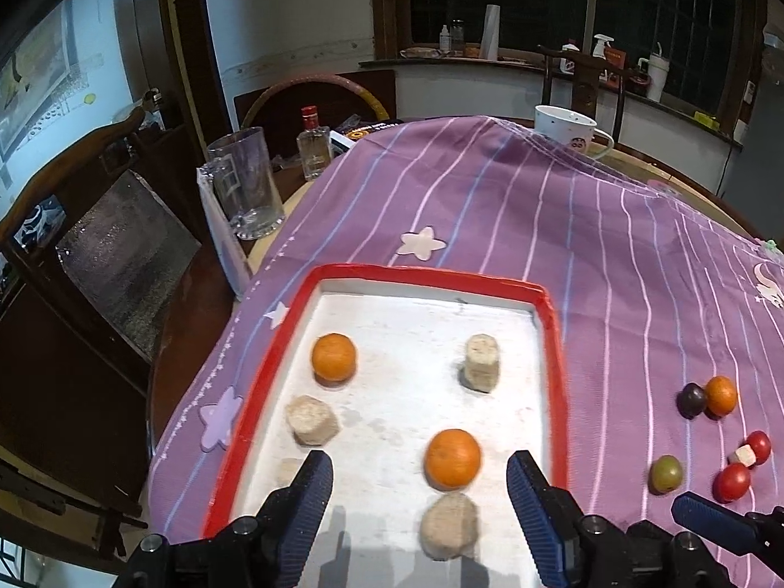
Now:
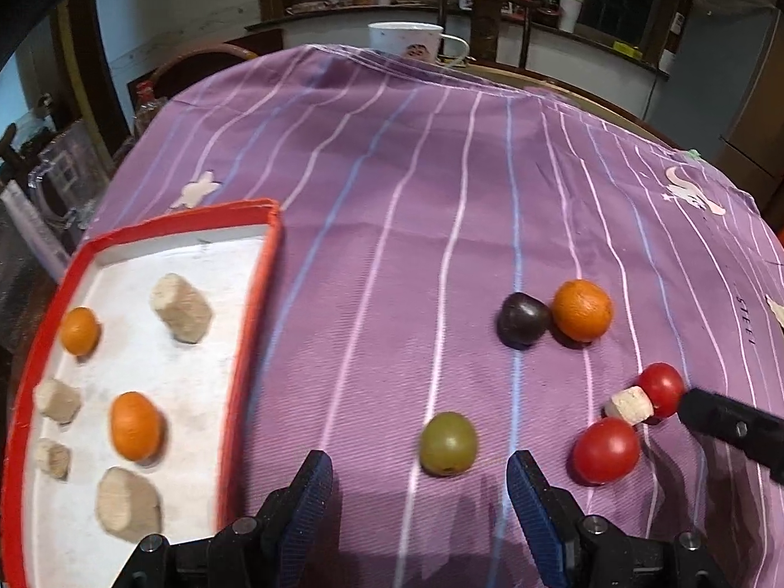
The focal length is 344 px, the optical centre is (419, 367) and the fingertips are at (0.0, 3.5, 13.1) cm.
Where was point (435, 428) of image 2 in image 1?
[662, 464]
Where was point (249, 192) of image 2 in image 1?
[484, 261]
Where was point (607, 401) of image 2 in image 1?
[732, 453]
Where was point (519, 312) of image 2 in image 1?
[694, 396]
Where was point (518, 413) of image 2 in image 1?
[690, 458]
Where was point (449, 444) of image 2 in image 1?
[671, 473]
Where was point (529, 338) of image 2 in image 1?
[696, 413]
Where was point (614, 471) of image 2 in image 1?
[737, 493]
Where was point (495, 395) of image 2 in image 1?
[680, 447]
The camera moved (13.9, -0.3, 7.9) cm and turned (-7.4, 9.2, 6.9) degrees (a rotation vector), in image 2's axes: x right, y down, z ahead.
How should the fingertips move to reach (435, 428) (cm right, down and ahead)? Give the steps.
In image 1: (662, 464)
Lens distortion: too large to triangulate
Depth ≈ 14.2 cm
Right of the camera = (x - centre x) × depth / focal length = (435 - 419) × 14.2 / 344 = 0.7 cm
Down from the camera = (y - centre y) × depth / focal length = (428 - 367) × 14.2 / 344 = 2.5 cm
Offset = (right, down, depth) - fingertips = (0.7, 2.5, 14.2) - (0.0, 3.5, 13.1) = (0.7, -1.0, 1.1) cm
Between the fingers? maybe
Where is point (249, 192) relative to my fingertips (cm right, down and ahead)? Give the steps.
In image 1: (484, 261)
Lens distortion: too large to triangulate
Depth ≈ 23.5 cm
Right of the camera ≈ -14.3 cm
Down from the camera ≈ -14.6 cm
Offset = (right, down, depth) - fingertips = (-14.3, -14.6, 23.5) - (0.0, 3.5, 13.1) = (-14.3, -18.1, 10.4) cm
Between the fingers? no
